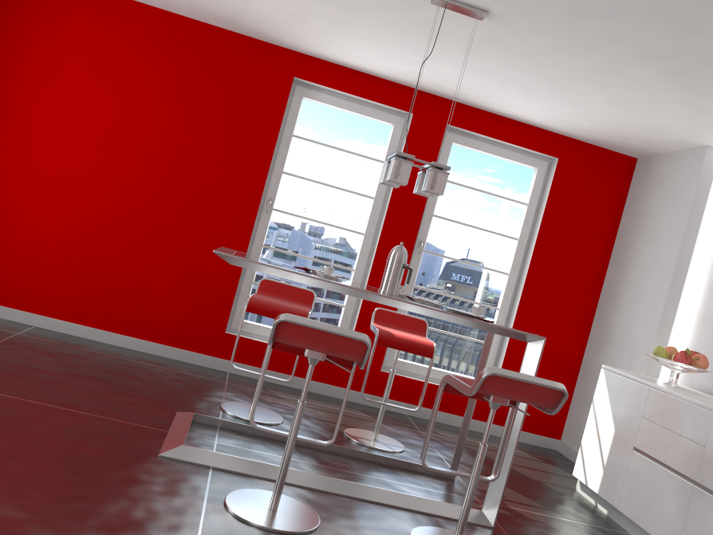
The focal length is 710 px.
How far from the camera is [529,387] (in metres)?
2.94

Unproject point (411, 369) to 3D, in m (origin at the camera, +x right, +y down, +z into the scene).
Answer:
(0.46, 0.86, 5.97)

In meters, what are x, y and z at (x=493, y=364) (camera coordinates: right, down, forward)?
(1.18, 0.84, 6.07)

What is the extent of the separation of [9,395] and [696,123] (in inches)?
176

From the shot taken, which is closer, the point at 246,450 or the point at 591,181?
the point at 246,450

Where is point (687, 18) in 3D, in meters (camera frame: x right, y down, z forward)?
(1.52, -1.15, 3.25)

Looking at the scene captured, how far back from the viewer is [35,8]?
5.30 meters

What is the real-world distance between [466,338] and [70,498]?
13.0 ft

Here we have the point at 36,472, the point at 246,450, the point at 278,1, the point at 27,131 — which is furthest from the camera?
the point at 27,131

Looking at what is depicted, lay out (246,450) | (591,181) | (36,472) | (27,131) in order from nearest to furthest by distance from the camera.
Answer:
(36,472), (246,450), (27,131), (591,181)

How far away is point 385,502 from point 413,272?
2708mm

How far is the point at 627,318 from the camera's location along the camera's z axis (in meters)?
5.56

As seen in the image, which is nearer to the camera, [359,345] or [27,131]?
[359,345]

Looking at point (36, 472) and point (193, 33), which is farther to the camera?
point (193, 33)

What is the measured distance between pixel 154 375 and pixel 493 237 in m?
2.98

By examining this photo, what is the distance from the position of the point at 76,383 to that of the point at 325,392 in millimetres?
2131

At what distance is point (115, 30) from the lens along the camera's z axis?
5393 mm

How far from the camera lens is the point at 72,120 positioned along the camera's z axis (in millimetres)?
5379

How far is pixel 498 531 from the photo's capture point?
3551 millimetres

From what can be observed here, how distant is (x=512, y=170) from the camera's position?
19.8 feet

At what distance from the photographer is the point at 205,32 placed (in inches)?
216

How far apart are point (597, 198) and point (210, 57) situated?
3394 mm

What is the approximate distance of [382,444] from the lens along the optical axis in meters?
4.61
